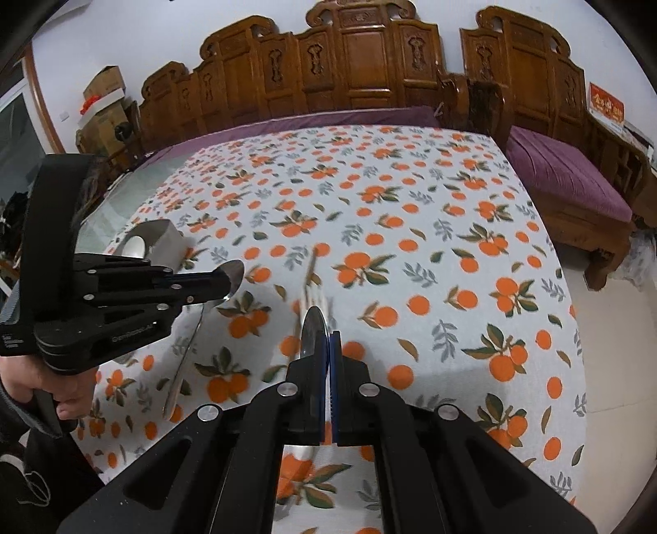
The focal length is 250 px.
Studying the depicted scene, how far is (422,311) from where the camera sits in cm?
21.7

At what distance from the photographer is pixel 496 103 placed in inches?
17.94

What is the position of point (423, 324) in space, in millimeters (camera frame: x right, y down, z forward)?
(85, 41, 209)

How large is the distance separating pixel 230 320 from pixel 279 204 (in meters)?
0.19

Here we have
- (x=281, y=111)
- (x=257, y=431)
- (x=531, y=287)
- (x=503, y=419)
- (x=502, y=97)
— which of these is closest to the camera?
(x=257, y=431)

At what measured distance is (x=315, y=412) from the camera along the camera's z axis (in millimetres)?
75

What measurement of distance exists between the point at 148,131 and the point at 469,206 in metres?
2.21

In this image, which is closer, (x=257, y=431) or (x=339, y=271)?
(x=257, y=431)

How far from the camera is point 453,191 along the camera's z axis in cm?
32.0

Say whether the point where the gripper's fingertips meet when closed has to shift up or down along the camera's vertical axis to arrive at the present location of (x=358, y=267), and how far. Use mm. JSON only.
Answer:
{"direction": "up", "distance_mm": 47}

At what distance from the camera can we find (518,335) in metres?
0.18

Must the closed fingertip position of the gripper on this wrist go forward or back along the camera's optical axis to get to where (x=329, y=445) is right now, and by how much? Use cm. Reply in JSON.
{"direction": "forward", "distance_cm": 3.0}

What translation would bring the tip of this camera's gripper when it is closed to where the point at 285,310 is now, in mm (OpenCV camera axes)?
(-41, -4, 114)

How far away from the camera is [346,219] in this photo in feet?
1.03

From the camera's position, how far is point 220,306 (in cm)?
26.0

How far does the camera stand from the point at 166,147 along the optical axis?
143.9 cm

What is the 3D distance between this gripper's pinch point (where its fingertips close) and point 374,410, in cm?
5.9

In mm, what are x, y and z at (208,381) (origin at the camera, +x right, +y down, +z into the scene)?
(-112, 99, 207)

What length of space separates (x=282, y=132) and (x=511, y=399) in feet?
2.34

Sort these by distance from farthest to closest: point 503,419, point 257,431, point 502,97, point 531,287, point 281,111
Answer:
point 281,111
point 502,97
point 531,287
point 503,419
point 257,431

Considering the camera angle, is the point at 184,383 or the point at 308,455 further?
the point at 184,383

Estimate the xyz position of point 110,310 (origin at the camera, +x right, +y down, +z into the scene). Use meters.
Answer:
(-0.115, 0.018, 0.097)

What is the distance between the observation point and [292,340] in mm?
222

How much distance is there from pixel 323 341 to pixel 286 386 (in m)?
0.03

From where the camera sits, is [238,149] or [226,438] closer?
[226,438]

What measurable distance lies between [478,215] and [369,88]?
101.7cm

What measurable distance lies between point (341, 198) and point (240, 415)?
31.9 centimetres
